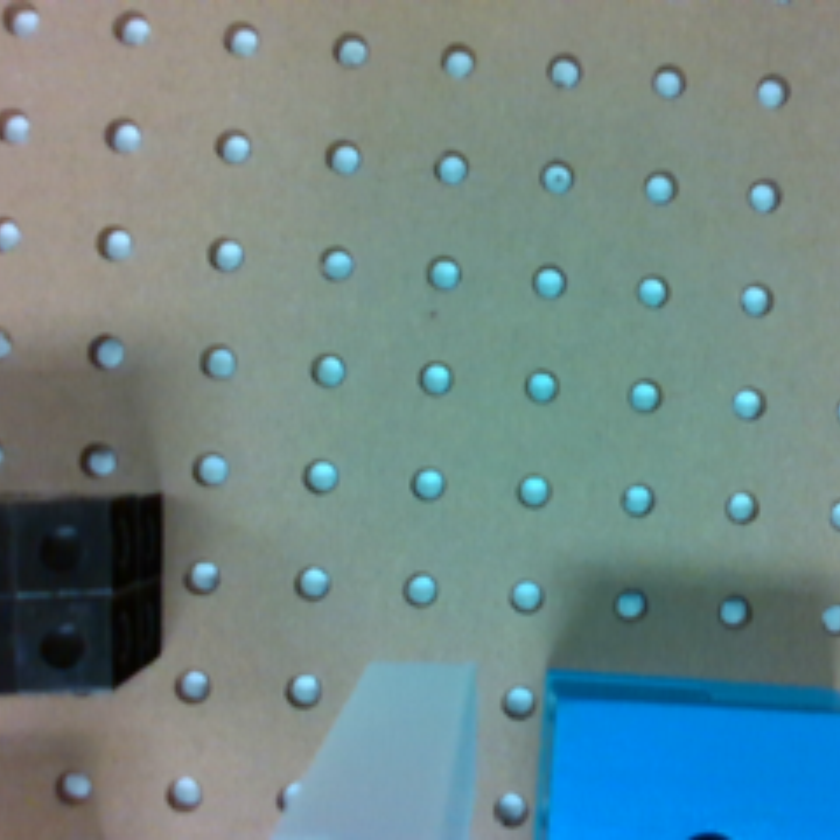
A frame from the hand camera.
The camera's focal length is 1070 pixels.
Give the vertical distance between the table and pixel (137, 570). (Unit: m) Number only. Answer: 0.020
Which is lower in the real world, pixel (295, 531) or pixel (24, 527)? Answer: pixel (295, 531)
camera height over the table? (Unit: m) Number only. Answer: 0.257
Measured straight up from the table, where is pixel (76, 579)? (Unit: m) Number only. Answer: 0.038
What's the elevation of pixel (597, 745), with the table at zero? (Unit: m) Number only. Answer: 0.030
